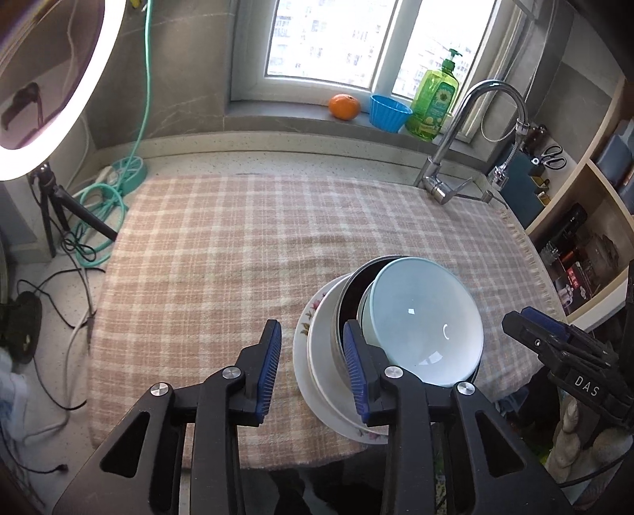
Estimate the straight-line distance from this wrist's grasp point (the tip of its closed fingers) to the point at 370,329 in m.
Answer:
0.043

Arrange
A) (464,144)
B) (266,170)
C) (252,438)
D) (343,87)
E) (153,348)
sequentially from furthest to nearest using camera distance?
(464,144) → (343,87) → (266,170) → (153,348) → (252,438)

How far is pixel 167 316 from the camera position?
244mm

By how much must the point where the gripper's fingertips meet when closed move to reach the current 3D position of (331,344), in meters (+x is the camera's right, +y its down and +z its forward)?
(0.017, 0.038, 0.079)

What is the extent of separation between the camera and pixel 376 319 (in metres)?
0.156

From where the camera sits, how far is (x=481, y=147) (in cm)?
61.7

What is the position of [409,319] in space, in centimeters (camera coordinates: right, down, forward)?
(7.4, 4.3, 17.2)

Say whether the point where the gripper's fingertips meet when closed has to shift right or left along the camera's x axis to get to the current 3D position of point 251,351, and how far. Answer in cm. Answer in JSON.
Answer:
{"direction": "left", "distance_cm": 2.6}

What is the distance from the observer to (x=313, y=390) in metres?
0.203

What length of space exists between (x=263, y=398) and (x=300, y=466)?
196 millimetres

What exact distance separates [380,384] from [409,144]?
0.645 m

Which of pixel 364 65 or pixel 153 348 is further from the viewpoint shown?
pixel 364 65

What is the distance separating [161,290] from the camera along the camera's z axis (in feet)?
0.850

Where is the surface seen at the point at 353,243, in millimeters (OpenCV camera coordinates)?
(59, -29, 349)

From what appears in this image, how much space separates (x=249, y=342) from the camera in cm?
25.0

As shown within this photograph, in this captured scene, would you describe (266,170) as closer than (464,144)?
Yes

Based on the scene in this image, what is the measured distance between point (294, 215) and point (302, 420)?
0.278 m

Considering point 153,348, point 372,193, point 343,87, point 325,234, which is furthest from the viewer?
point 343,87

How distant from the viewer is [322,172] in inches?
19.74

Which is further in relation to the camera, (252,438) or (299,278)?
(299,278)

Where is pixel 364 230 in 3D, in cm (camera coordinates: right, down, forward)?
(8.0, -5.1, 37.0)

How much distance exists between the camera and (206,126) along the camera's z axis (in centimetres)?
44.1

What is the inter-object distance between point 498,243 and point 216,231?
58.4 cm

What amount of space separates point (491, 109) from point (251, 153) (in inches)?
30.76

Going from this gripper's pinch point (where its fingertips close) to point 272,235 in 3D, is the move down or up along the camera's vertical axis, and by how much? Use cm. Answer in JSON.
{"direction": "up", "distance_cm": 7.2}

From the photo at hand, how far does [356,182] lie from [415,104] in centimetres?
33.9

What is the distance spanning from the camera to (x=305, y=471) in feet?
0.598
